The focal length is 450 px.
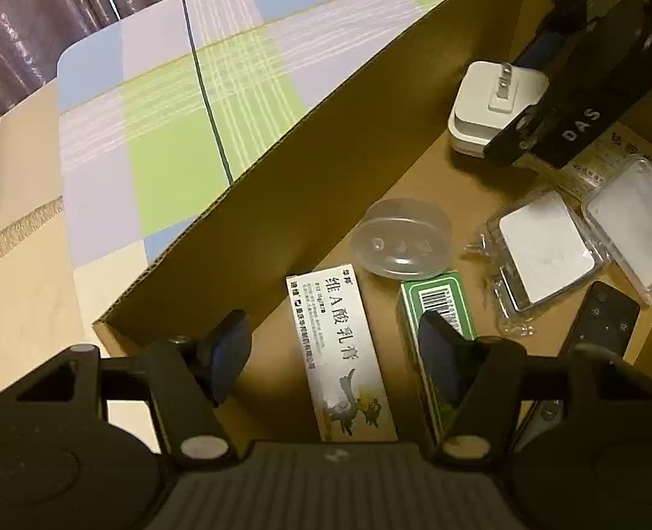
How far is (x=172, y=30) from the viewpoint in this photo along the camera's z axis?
0.379 m

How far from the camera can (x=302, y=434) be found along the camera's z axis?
0.244m

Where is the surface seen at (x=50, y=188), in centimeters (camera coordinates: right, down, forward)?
(-50.7, -12.6, 70.1)

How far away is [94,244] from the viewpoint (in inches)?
11.93

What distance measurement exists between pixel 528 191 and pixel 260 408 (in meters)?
0.222

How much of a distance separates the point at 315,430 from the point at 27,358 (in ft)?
1.762

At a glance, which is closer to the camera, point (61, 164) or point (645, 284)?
point (645, 284)

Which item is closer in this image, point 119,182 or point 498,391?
point 498,391

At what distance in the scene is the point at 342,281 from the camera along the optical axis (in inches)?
9.72

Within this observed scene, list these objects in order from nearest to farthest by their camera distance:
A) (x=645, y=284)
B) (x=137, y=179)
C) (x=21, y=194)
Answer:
(x=645, y=284) < (x=137, y=179) < (x=21, y=194)

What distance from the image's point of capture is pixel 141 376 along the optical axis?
0.088 metres

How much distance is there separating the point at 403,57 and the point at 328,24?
0.204 m

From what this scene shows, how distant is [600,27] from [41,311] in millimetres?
715

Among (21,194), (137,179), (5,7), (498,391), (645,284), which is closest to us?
(498,391)

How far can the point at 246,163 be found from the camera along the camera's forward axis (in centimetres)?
31.5

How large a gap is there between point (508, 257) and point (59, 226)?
649 mm

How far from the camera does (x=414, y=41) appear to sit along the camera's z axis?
0.629 feet

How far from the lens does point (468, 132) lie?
250 millimetres

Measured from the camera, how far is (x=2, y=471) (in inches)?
1.92

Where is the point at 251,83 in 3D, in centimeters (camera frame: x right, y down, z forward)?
(-6.2, -14.7, 34.2)

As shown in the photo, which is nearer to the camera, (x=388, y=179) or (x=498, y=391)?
(x=498, y=391)

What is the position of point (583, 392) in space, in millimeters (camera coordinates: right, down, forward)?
(47, 25, 71)

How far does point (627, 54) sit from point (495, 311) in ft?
0.556
